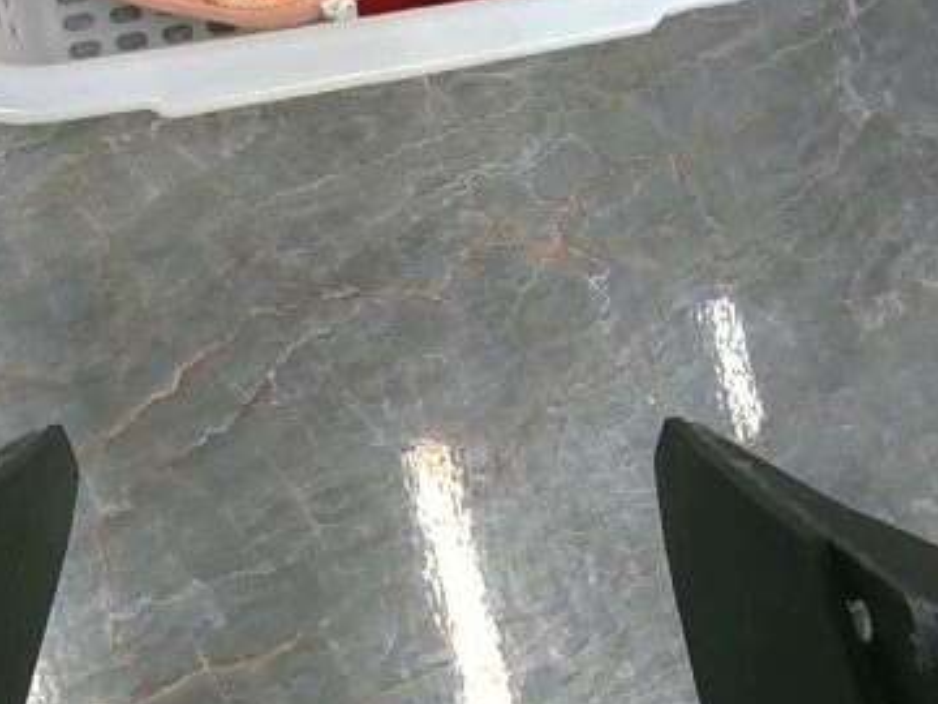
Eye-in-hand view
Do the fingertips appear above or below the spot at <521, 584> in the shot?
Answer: Above
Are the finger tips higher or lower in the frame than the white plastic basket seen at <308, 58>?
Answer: Lower
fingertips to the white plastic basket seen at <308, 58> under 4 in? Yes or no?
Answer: No
